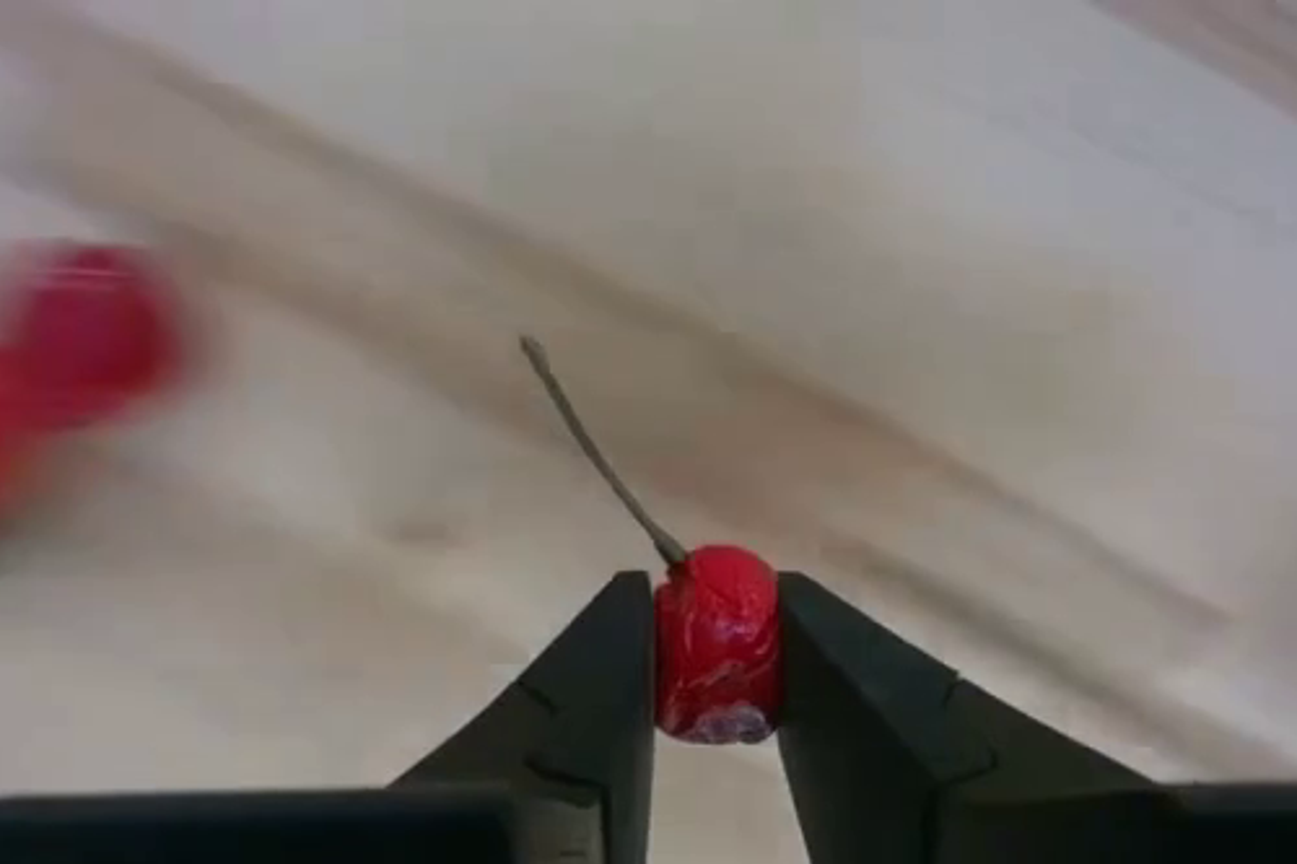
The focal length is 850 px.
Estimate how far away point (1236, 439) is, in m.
0.114
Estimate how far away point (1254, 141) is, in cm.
10.1
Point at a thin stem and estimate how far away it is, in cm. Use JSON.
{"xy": [535, 359], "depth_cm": 11.9}
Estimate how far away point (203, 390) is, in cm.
12.5
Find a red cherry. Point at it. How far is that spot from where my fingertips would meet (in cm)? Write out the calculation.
Where the fingertips would meet: at (735, 611), depth ≈ 10.9 cm
Red cherry: at (714, 600), depth ≈ 9.8 cm
Ahead = object depth - fingertip depth = 9.8 - 10.9 = -1.1 cm
Right of the fingertips ≈ -0.3 cm
Down from the fingertips ≈ -0.3 cm
Total distance = √(ahead² + right² + down²) = √((-1.1)² + (-0.3)² + (-0.3)²) = 1.2 cm
